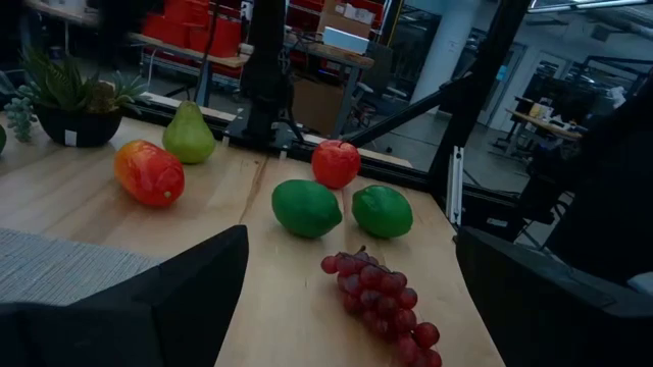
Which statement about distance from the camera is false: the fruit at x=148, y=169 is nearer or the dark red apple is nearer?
The dark red apple is nearer
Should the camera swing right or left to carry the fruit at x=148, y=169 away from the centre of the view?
Right
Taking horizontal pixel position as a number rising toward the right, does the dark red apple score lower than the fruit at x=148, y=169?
No
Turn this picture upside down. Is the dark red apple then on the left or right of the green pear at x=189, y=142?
Left
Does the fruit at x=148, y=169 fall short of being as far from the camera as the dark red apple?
Yes
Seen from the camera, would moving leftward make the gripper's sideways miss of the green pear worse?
No
